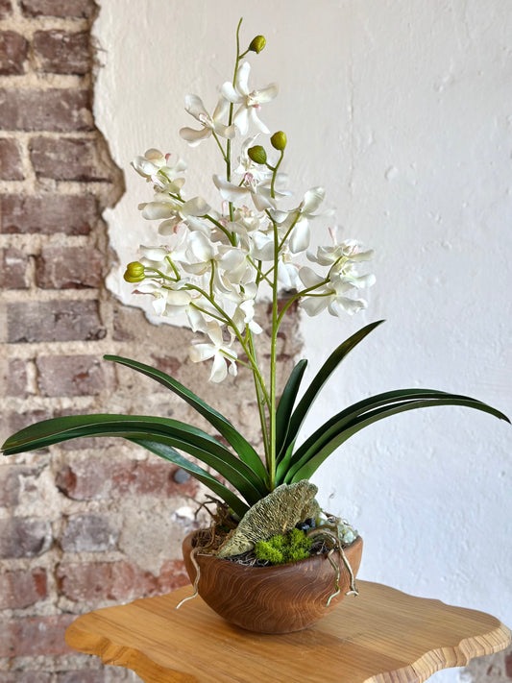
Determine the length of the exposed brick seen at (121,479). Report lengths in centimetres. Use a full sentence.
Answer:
In the real world, the longest dimension of the exposed brick seen at (121,479) is about 20.2 centimeters.
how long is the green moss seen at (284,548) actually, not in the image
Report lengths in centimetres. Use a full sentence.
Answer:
In the real world, the longest dimension of the green moss seen at (284,548) is about 6.0 centimeters.
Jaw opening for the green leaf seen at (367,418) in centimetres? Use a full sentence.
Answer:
Measured across, the green leaf seen at (367,418) comes to 2.7 centimeters.
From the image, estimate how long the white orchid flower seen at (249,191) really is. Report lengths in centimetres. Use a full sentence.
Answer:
Lengthwise, the white orchid flower seen at (249,191) comes in at around 7.7 centimeters.
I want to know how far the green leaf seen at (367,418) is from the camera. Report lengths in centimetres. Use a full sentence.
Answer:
The distance between the lens and the green leaf seen at (367,418) is 112.5 centimeters.
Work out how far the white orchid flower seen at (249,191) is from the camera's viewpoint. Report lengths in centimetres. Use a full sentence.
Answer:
In this image, the depth of the white orchid flower seen at (249,191) is roughly 107.1 centimeters.
